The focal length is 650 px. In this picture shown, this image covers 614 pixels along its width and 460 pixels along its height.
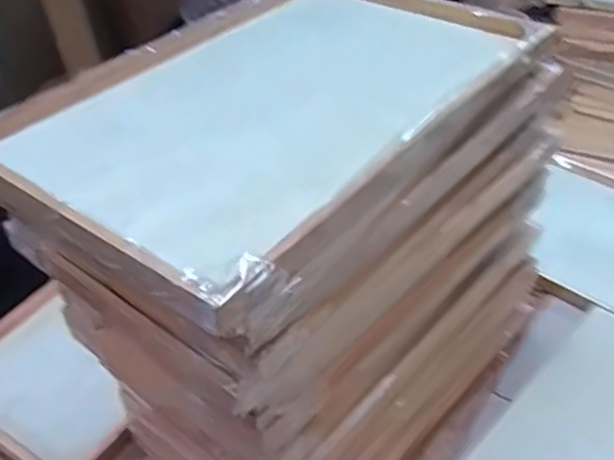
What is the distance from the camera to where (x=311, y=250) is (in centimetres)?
35.1

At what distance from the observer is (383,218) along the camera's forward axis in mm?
415

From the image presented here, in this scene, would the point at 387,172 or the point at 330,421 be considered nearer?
the point at 387,172

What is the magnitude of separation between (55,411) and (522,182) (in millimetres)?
546

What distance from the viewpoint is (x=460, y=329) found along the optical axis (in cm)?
64.2

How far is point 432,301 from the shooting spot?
0.568m

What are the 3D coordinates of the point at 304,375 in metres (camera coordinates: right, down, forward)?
(-0.002, 0.094, 0.421)

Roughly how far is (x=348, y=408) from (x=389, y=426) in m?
0.083

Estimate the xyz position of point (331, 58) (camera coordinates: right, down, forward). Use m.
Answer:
(0.018, -0.130, 0.501)

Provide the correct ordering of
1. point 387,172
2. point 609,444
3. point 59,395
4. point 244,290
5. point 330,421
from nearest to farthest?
point 244,290 < point 387,172 < point 330,421 < point 609,444 < point 59,395

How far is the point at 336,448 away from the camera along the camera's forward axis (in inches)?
20.56

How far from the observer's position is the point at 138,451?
0.684 metres

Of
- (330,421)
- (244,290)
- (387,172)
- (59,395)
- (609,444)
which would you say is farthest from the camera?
(59,395)

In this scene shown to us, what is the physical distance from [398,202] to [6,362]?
1.809ft

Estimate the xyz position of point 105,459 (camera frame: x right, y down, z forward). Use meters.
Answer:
(-0.211, 0.240, 0.669)

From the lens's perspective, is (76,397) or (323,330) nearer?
(323,330)

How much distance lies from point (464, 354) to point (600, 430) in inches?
5.40

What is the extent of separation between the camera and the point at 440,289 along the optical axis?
1.878 ft

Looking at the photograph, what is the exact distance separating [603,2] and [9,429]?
1.423 metres

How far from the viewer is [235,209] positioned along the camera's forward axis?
382mm

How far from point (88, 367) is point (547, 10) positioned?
1.216 meters

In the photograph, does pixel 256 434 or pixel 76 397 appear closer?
pixel 256 434

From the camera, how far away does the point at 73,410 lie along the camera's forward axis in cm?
71.9
